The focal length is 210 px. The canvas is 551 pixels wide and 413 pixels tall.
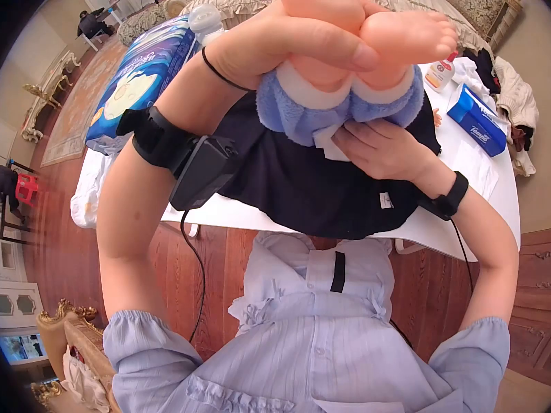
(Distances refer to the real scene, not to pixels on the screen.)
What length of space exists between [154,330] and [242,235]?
96.0 centimetres

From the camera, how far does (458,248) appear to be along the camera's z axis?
10.94 inches

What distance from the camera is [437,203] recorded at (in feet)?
0.74

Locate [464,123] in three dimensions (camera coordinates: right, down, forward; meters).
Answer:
(0.413, -0.189, 0.295)

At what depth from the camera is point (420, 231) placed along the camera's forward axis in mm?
291

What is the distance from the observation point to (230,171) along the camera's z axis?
14.6 cm

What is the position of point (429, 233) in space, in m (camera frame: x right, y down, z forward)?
(0.263, 0.047, 0.288)

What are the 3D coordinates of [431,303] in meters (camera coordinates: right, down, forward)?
(0.907, 0.578, 0.890)

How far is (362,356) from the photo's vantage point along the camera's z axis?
0.649ft

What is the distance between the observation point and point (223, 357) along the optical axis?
178mm

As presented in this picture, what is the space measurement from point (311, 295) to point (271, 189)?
0.658 ft

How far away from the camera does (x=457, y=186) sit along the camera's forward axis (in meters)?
0.19

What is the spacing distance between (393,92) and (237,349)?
0.28 meters

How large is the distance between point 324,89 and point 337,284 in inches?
14.43

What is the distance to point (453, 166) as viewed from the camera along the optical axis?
0.29 m

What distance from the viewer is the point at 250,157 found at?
342mm
